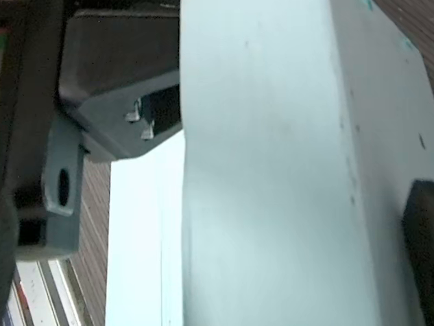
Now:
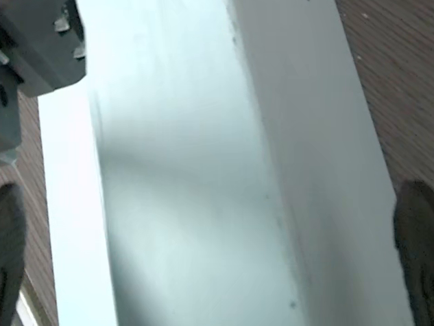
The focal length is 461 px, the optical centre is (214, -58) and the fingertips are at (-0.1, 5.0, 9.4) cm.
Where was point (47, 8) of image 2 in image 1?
[120, 104]
